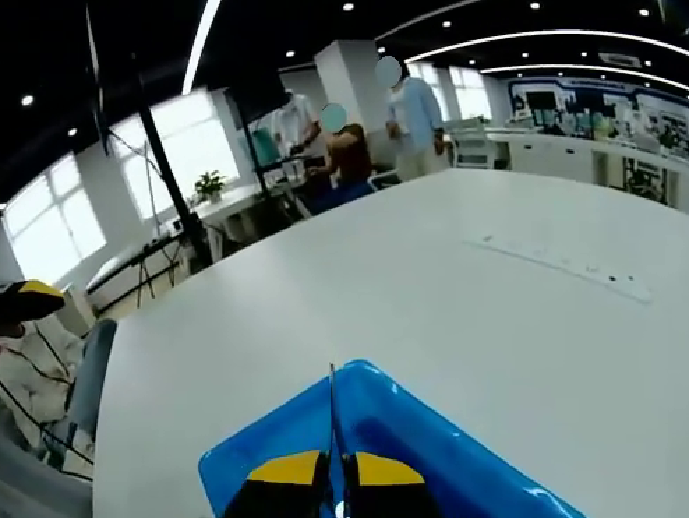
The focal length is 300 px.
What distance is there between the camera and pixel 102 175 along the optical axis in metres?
2.902

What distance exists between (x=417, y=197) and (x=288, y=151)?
183.7 centimetres

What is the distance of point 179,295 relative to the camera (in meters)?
0.537

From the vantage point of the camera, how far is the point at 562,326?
8.44 inches

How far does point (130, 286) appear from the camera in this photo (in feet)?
11.179

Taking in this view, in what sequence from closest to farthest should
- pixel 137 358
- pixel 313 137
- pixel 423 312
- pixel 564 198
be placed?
pixel 423 312
pixel 137 358
pixel 564 198
pixel 313 137

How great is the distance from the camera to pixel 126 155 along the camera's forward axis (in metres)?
3.053

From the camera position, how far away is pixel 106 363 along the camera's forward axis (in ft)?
1.984

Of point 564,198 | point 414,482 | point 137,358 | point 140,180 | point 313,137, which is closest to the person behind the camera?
point 414,482

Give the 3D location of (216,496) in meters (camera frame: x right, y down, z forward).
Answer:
(-0.065, 0.117, 0.102)

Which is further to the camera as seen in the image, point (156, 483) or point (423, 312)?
point (423, 312)

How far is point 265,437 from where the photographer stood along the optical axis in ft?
0.462

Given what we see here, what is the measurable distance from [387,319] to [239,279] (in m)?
0.317

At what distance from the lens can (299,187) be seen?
2.234 m

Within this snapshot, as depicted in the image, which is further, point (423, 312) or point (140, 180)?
point (140, 180)

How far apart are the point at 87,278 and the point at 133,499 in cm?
448.5

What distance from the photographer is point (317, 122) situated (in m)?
2.260

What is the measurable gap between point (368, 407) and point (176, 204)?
2.635 ft

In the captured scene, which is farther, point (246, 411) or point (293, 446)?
point (246, 411)

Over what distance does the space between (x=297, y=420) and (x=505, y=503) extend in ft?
0.410

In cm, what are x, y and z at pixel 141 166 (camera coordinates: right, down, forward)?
(-272.5, -140.3, 321.0)

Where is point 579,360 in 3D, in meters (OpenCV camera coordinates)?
(0.195, 0.072, 0.173)

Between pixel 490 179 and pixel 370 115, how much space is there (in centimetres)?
334.4
